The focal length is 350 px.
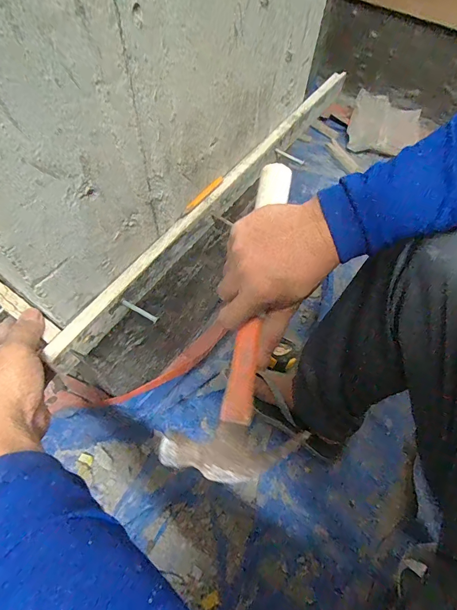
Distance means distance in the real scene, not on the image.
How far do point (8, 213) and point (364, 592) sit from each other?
694mm

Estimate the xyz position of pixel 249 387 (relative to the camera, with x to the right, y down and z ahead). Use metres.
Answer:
(0.019, 0.074, 0.309)

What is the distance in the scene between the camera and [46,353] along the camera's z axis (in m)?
0.323

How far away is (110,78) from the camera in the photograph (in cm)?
23.8

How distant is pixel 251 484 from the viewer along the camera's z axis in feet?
2.049

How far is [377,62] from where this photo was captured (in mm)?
1206

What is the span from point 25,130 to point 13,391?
0.602 feet

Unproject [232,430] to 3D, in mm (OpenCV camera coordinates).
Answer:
(4, 107, 296)

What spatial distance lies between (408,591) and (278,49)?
30.30 inches

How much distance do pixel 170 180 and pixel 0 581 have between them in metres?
0.333

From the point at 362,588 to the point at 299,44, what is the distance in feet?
2.600

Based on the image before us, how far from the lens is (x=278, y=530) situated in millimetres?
594

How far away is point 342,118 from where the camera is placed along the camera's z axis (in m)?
1.186

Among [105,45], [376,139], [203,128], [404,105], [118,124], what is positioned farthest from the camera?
[404,105]

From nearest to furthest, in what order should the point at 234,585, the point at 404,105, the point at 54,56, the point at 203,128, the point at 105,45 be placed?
the point at 54,56 → the point at 105,45 → the point at 203,128 → the point at 234,585 → the point at 404,105

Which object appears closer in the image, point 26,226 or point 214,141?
point 26,226

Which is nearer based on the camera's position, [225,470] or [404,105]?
[225,470]

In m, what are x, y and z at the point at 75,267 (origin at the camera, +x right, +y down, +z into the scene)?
(-0.136, -0.033, 0.308)

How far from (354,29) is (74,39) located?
4.389 feet

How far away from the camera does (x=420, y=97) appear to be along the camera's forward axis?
47.16 inches

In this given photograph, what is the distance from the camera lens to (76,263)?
12.05 inches

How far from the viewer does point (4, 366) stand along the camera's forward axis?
267mm
